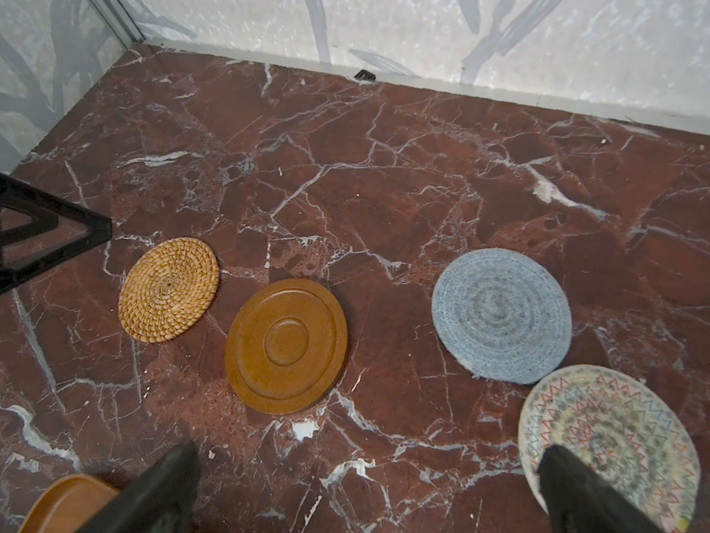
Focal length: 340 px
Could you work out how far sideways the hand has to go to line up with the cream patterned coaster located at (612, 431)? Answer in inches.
My estimate is 6.7 in right.
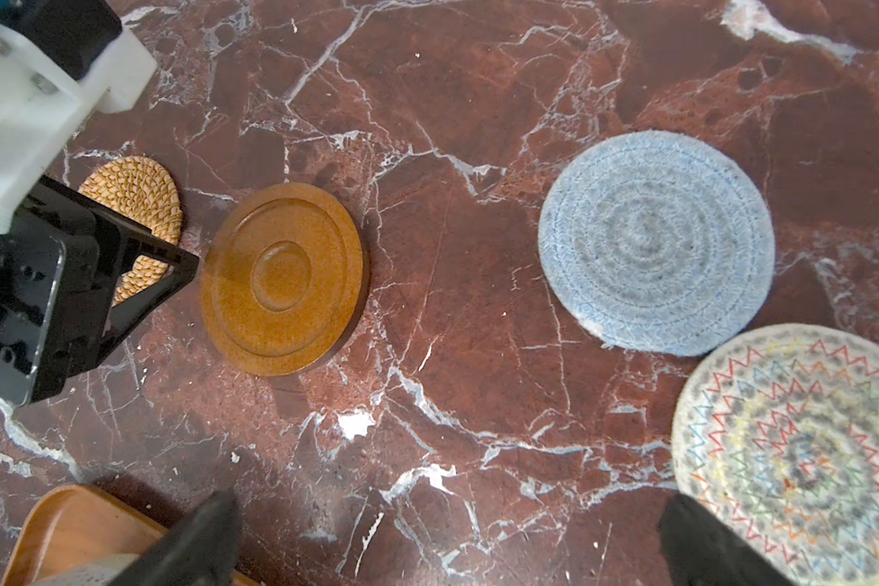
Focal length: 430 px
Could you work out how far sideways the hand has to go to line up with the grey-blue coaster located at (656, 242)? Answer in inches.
My estimate is 4.2 in right.
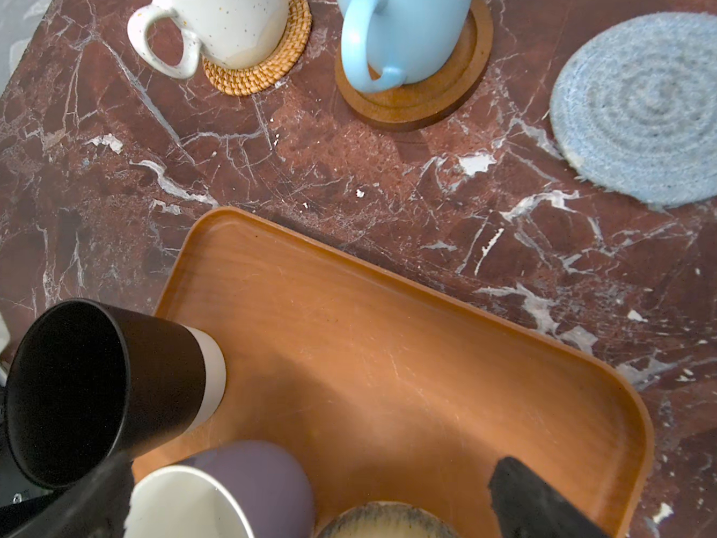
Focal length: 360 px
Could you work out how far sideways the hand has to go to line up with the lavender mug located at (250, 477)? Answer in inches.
My estimate is 1.0 in left.
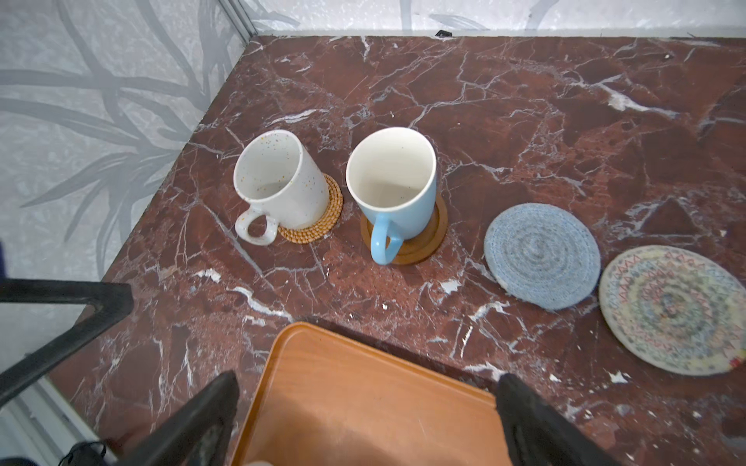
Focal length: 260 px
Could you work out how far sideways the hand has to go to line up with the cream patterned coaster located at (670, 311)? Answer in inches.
My estimate is 10.9 in right.
